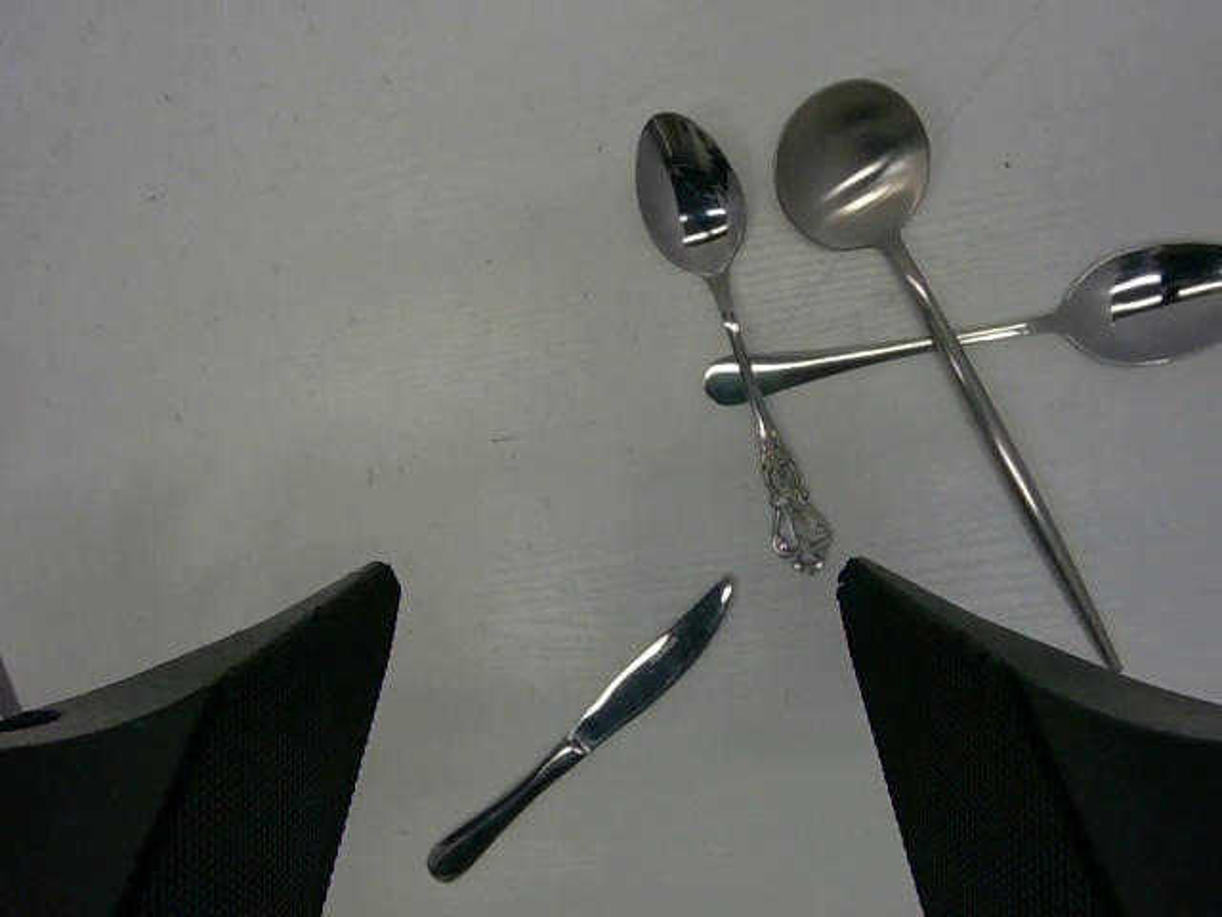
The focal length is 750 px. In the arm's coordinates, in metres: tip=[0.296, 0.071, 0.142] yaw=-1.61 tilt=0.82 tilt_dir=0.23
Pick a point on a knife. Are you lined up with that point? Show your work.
Knife: pixel (659, 667)
Going straight down, the gripper lands at: (724, 485)
Gap right in the picture ≈ -0.024 m
Gap up in the picture ≈ -0.071 m
Picture right, in the arm's axes = (cos(yaw), sin(yaw)) = (cos(-1.61), sin(-1.61)) = (-0.039, -0.999)
Picture up, in the arm's axes = (-sin(yaw), cos(yaw)) = (0.999, -0.039)
Move = gap right × picture right + gap up × picture up = -0.024 × (-0.039, -0.999) + (-0.071) × (0.999, -0.039) = (-0.070, 0.027) m
Target = tip + move = (0.296, 0.071) + (-0.070, 0.027) = (0.226, 0.098) m
Distance to move = √((-0.070)² + 0.027²) = 0.075 m
Lined up (within 0.02 m)? 0.075 ≥ 0.02, so no
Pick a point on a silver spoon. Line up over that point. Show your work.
Silver spoon: pixel (1114, 314)
Going straight down, the gripper lands at: (724, 485)
Gap right in the picture ≈ 0.120 m
Gap up in the picture ≈ 0.057 m
Picture right, in the arm's axes = (cos(yaw), sin(yaw)) = (cos(-1.61), sin(-1.61)) = (-0.039, -0.999)
Picture up, in the arm's axes = (-sin(yaw), cos(yaw)) = (0.999, -0.039)
Move = gap right × picture right + gap up × picture up = 0.120 × (-0.039, -0.999) + 0.057 × (0.999, -0.039) = (0.052, -0.122) m
Target = tip + move = (0.296, 0.071) + (0.052, -0.122) = (0.348, -0.051) m
Distance to move = √(0.052² + (-0.122)²) = 0.133 m
Already lined up (within 0.02 m)? 0.133 ≥ 0.02, so no
